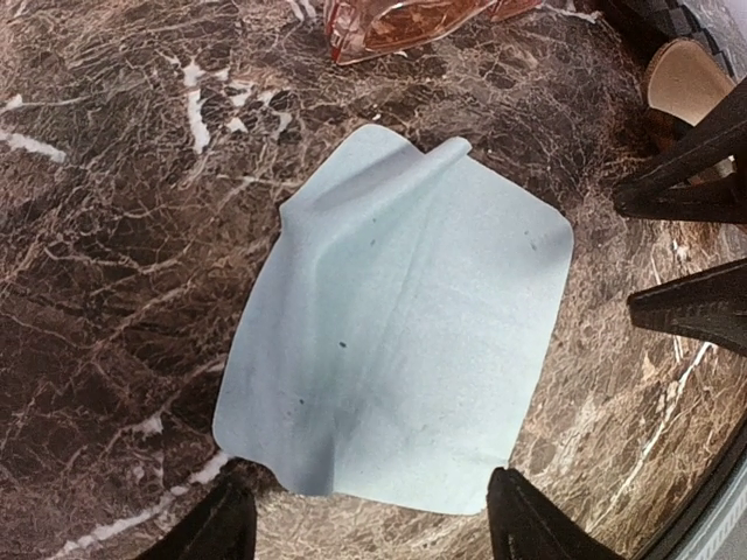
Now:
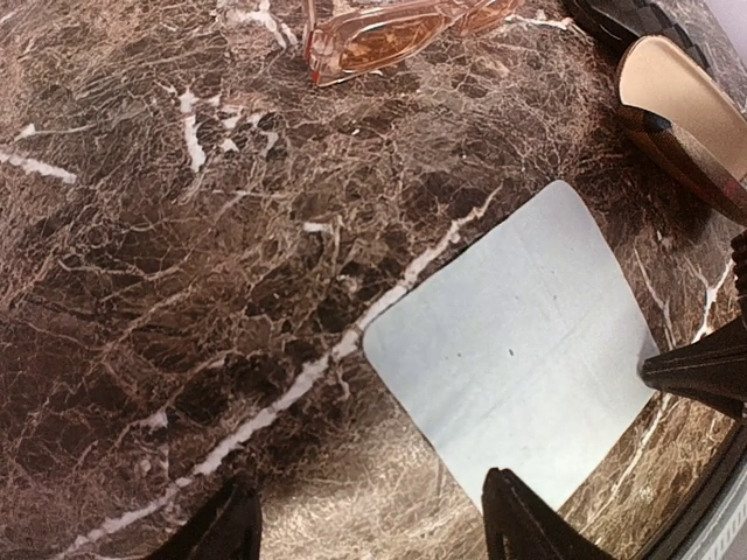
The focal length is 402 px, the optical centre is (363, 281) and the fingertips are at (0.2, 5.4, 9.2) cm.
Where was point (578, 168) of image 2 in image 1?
[603, 170]
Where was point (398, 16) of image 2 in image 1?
out of view
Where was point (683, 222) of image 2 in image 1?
[698, 231]
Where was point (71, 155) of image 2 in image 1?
[61, 131]
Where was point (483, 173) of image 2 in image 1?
[508, 170]
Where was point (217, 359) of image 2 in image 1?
[217, 363]
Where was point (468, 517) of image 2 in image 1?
[471, 527]
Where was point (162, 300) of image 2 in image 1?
[158, 296]
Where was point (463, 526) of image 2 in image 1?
[466, 536]
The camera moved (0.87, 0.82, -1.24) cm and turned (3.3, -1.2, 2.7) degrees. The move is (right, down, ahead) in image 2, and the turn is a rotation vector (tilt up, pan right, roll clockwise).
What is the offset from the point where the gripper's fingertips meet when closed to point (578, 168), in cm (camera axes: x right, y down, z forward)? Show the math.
In image 1: (603, 170)
Lens distortion: too large to triangulate
Depth by eye ≈ 19.0 cm
Right of the camera ≈ 11.7 cm
Down from the camera ≈ -6.1 cm
Offset = (right, down, depth) - fingertips = (11.7, -6.1, 19.0) - (0.2, 5.4, 9.2) = (11.5, -11.5, 9.8) cm
Between the fingers? no
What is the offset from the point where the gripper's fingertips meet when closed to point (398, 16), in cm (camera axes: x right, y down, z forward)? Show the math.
In image 1: out of view, so can't triangulate
Depth by eye ≈ 12.9 cm
Right of the camera ≈ 1.3 cm
Down from the camera ≈ -10.0 cm
Offset = (right, down, depth) - fingertips = (1.3, -10.0, 12.9) - (0.2, 5.4, 9.2) = (1.1, -15.4, 3.7) cm
Between the fingers? no
